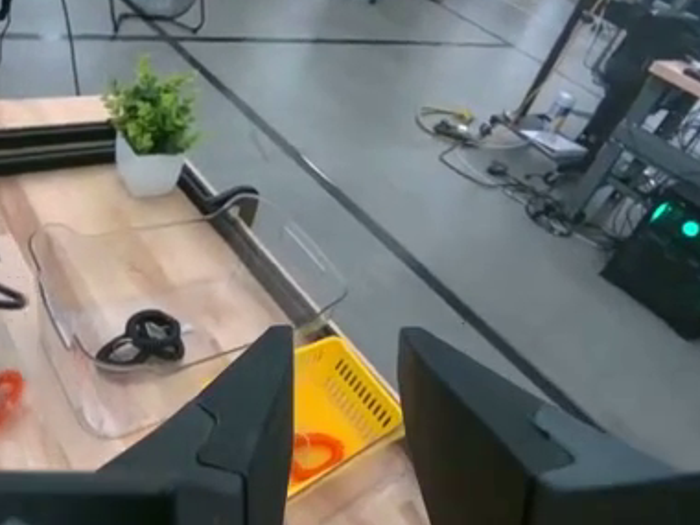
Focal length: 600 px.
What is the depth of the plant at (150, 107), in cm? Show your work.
Actual span ≈ 11.4 cm
Edge pixels: (144, 55), (157, 154)
Apparent span = sqrt((157 - 144)^2 + (154 - 55)^2) = 100 px
Depth = focal length * actual span / apparent span = 600 * 11.4 / 100 = 68.4 cm
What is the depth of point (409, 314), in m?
2.153
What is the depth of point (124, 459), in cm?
6.2
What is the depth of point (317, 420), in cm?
55.7
